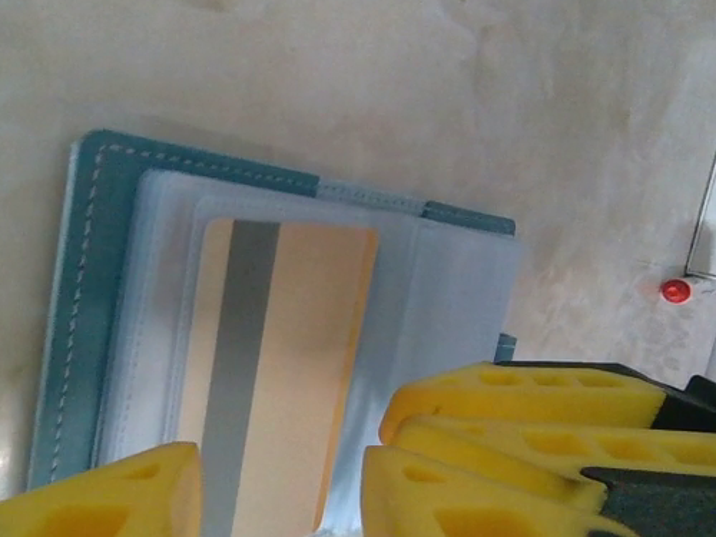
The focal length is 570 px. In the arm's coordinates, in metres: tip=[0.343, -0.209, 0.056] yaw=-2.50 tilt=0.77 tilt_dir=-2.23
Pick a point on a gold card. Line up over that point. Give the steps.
Gold card: pixel (287, 363)
Where the gripper would land: (187, 409)
Offset right in the picture: about 0.027 m
Offset up in the picture: about 0.002 m
Picture right, in the arm's axes = (cos(yaw), sin(yaw)) = (cos(-2.50), sin(-2.50)) = (-0.801, -0.598)
Picture up, in the arm's axes = (-sin(yaw), cos(yaw)) = (0.598, -0.801)
Move = offset right * picture right + offset up * picture up = 0.027 * (-0.801, -0.598) + 0.002 * (0.598, -0.801) = (-0.020, -0.018) m
Target = tip + move = (0.343, -0.209) + (-0.020, -0.018) = (0.323, -0.227) m
Length of the move = sqrt((-0.020)^2 + (-0.018)^2) = 0.027 m
Lined up before the move (within 0.02 m)? 0.027 >= 0.02, so no
